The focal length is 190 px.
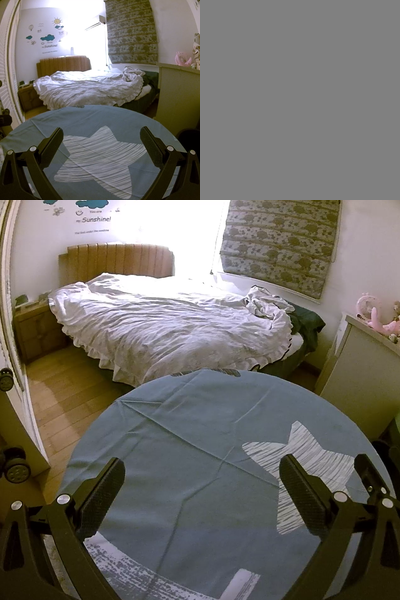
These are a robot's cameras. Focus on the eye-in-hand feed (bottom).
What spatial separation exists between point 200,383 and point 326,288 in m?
1.834

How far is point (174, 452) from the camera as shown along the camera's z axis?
0.826 ft

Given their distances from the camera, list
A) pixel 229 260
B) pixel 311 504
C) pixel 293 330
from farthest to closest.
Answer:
1. pixel 229 260
2. pixel 293 330
3. pixel 311 504

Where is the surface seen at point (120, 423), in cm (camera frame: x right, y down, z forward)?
(-11.7, 3.4, 26.8)

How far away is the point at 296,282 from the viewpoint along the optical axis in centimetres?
148.2

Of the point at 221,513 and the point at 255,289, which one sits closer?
the point at 221,513

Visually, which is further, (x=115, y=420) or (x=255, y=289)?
(x=255, y=289)

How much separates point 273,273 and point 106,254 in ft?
6.101

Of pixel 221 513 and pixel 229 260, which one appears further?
pixel 229 260

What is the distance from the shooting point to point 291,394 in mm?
398

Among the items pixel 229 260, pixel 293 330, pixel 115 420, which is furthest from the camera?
pixel 229 260

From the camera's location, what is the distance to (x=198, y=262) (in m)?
2.109

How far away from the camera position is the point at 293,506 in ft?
0.681

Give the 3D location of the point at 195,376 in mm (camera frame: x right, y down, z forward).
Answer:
(-9, -48, 387)

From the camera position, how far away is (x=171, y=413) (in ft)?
0.997

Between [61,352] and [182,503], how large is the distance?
1.931 metres

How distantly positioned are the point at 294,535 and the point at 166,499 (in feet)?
0.540

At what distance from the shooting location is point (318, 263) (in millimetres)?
1238

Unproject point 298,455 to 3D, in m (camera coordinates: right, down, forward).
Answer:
(0.160, 0.089, 0.276)

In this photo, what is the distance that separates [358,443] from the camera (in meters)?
0.303

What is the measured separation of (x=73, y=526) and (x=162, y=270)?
115.15 inches

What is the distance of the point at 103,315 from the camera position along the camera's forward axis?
3.321 ft

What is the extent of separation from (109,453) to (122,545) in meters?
0.120
